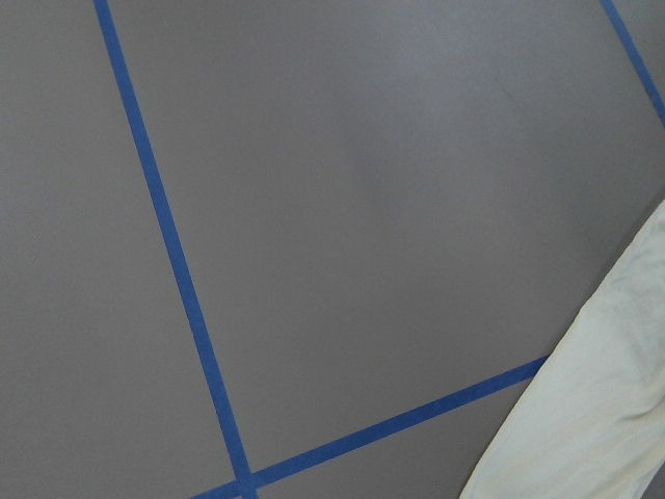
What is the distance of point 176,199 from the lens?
0.340 metres

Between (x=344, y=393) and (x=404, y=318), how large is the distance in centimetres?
6.6

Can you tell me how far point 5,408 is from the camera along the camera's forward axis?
303 millimetres

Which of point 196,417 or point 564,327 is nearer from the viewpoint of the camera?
point 196,417

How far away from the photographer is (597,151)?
1.248ft

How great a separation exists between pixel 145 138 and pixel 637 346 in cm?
38.5

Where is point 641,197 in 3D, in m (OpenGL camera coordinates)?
(0.241, 0.043, -0.377)

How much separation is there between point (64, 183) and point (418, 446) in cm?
30.1

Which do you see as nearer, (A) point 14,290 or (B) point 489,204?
(A) point 14,290

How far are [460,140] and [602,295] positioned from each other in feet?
0.508

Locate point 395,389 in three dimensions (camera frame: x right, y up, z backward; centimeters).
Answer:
(4.2, -9.3, -32.9)

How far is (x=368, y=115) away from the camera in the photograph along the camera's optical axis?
367 millimetres

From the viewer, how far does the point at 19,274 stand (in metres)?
0.319

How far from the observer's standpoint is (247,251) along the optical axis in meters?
0.338

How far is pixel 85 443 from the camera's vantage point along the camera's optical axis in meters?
0.303

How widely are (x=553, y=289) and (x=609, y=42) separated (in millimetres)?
220

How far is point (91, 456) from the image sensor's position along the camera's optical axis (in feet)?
0.991

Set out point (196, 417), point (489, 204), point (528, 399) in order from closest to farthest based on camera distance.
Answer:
point (196, 417), point (528, 399), point (489, 204)

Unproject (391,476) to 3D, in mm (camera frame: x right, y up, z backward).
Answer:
(38, -147, -317)

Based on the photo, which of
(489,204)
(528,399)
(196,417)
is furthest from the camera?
(489,204)

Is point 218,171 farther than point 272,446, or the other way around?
point 218,171

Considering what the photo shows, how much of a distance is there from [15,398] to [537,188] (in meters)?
0.390

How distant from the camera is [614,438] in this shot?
0.334 m
